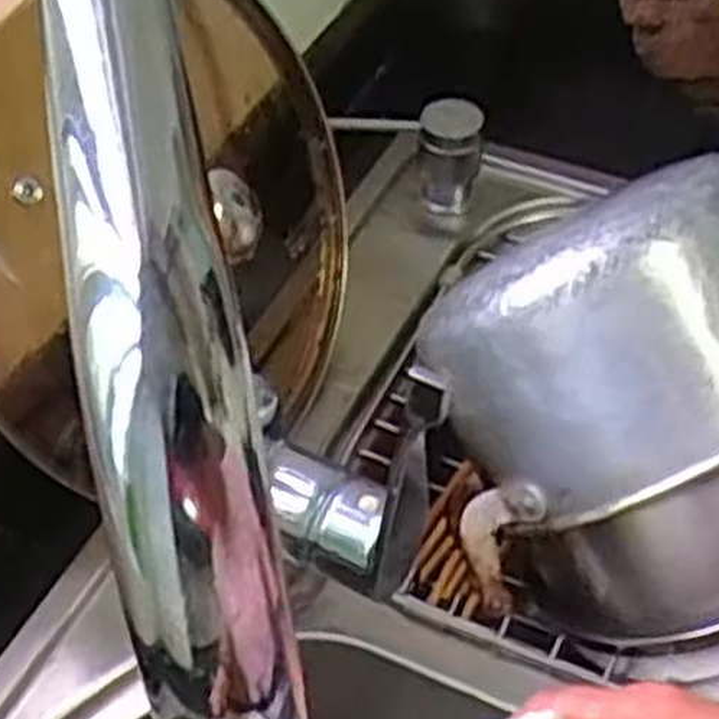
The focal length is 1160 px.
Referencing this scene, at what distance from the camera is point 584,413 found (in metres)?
0.478

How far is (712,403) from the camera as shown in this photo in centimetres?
47.7

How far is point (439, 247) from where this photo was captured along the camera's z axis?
2.312 ft

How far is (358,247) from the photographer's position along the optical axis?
2.329 feet

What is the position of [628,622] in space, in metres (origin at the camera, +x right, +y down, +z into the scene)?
(0.121, 0.119, 0.514)

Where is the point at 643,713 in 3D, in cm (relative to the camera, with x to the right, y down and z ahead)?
(10.0, 12.5, 39.8)

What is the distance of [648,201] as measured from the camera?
0.478 meters

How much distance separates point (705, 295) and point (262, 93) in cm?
24.6

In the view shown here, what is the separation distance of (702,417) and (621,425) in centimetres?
3.3

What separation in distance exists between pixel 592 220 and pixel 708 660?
0.194 meters

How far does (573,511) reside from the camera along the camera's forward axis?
495 mm

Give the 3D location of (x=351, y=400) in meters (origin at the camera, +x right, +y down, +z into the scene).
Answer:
(-0.004, 0.022, 0.604)

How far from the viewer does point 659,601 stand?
0.506m

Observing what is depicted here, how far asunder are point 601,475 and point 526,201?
0.245m

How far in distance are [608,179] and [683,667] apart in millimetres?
302

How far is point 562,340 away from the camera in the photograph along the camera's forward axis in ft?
1.569

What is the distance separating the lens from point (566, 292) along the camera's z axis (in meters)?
0.476
